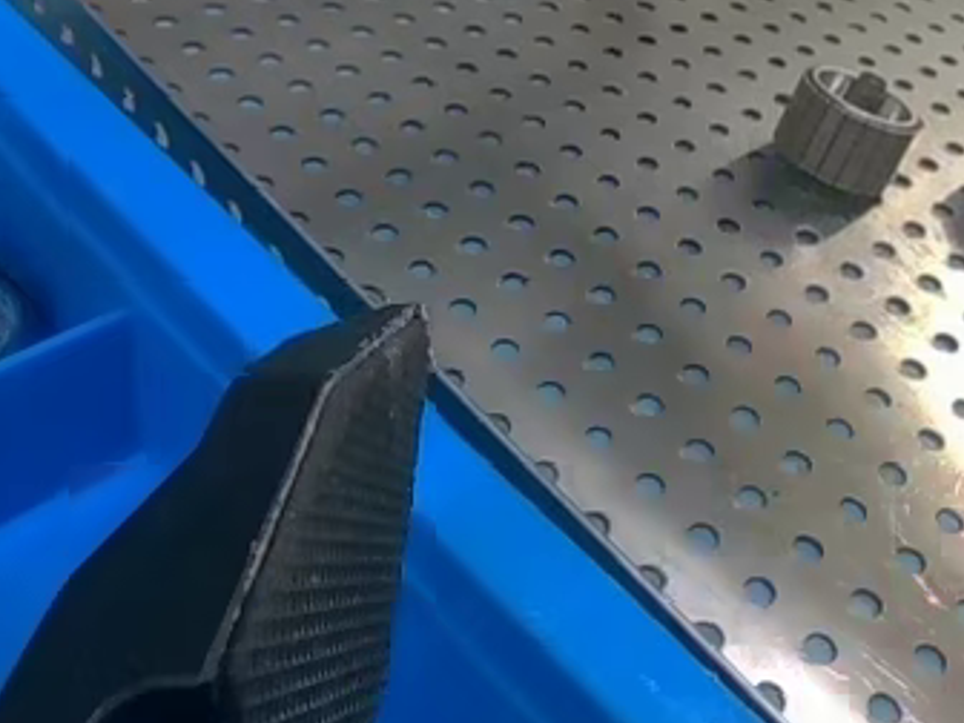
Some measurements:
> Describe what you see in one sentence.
A black ridged gripper finger is over the edge of a blue plastic container, beside a perforated metal sheet with a small grey ring-shaped part on it.
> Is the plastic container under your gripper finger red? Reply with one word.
Blue.
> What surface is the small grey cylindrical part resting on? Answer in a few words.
A perforated metal sheet.
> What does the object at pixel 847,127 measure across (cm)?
Around 3.4 cm across.
